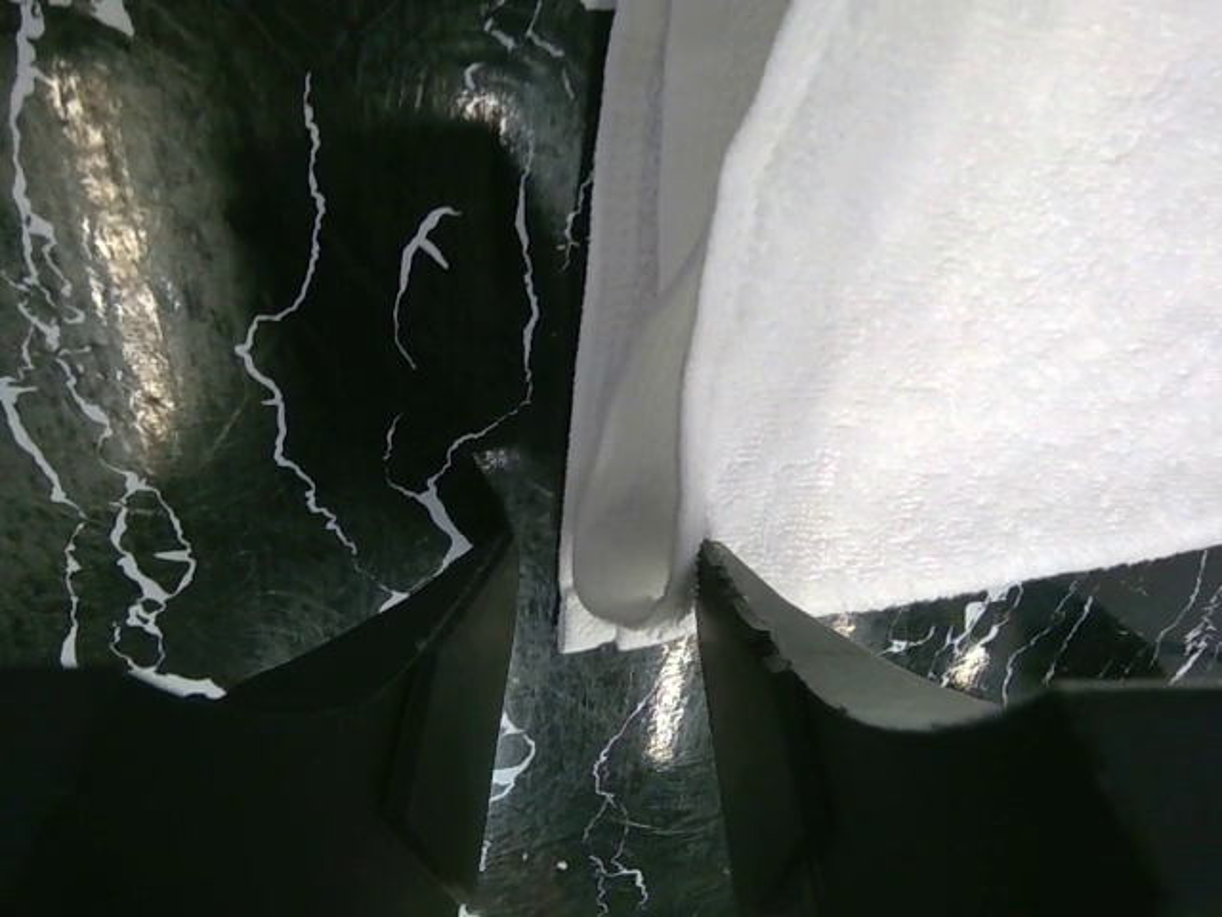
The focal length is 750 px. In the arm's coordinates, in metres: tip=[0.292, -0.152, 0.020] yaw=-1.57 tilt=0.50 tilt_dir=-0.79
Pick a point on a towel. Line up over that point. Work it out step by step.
Towel: at (927, 377)
Spot straight below the gripper: (604, 562)
Offset right in the image: about 0.068 m
Offset up in the image: about 0.033 m
Image right, in the arm's axes = (cos(yaw), sin(yaw)) = (cos(-1.57), sin(-1.57)) = (0.001, -1.000)
Image up, in the arm's axes = (-sin(yaw), cos(yaw)) = (1.000, 0.001)
Move = offset right * image right + offset up * image up = 0.068 * (0.001, -1.000) + 0.033 * (1.000, 0.001) = (0.033, -0.068) m
Target = tip + move = (0.292, -0.152) + (0.033, -0.068) = (0.325, -0.220) m
Distance to move = sqrt(0.033^2 + (-0.068)^2) = 0.076 m
Lined up already (within 0.02 m)? 0.076 >= 0.02, so no
